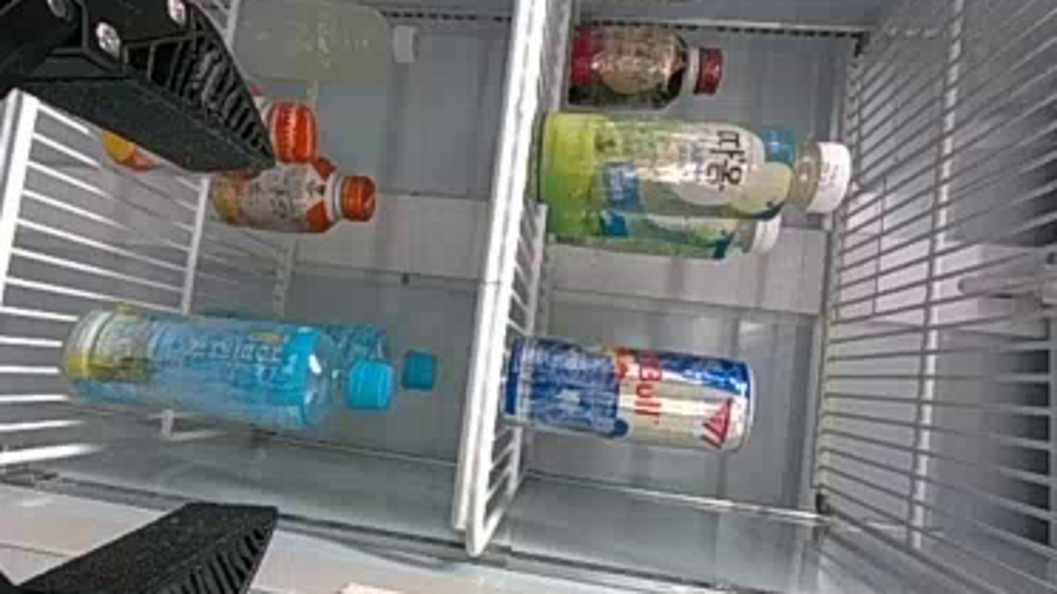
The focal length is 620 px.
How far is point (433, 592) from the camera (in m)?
0.271
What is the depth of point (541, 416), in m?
0.340
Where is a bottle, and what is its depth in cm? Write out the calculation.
Position in the image: (265, 373)
Edge pixels: (65, 350), (392, 391)
Size in pixels = sqrt((392 - 65)^2 + (391 - 350)^2) = 330 px
Physical size: about 21.0 cm
Distance = focal length * physical size / size in pixels = 620 * 21.0 / 330 = 39.5 cm
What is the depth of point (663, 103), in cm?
52.2
